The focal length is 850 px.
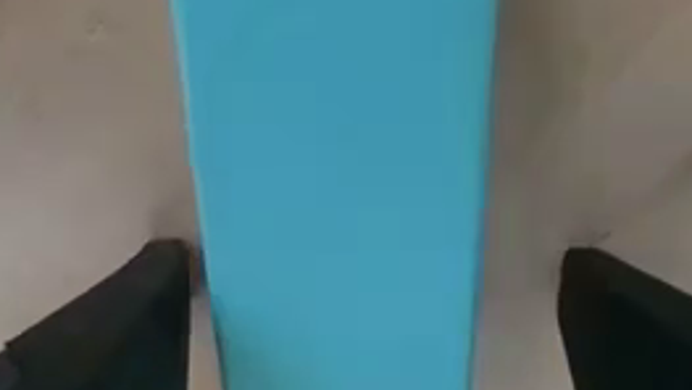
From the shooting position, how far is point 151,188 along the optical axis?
104mm

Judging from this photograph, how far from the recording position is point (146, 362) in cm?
8.5

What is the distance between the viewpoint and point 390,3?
76mm

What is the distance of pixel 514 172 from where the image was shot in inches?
4.03

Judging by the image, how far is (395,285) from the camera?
9.4 centimetres

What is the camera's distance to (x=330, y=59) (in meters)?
0.079

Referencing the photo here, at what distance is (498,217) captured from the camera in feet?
0.347

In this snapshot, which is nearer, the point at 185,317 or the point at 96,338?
the point at 96,338

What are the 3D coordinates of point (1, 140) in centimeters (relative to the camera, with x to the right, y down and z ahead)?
(-4.1, -0.6, 10.0)

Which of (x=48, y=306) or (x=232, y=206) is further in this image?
(x=48, y=306)

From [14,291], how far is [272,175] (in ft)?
0.156

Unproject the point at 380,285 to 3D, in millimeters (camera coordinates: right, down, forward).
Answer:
(4, 10, 94)

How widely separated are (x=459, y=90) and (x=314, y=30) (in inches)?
0.59

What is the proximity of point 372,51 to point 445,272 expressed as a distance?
0.027 meters

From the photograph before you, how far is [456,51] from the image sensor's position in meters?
0.079

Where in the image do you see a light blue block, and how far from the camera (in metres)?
[335,148], 0.085 metres
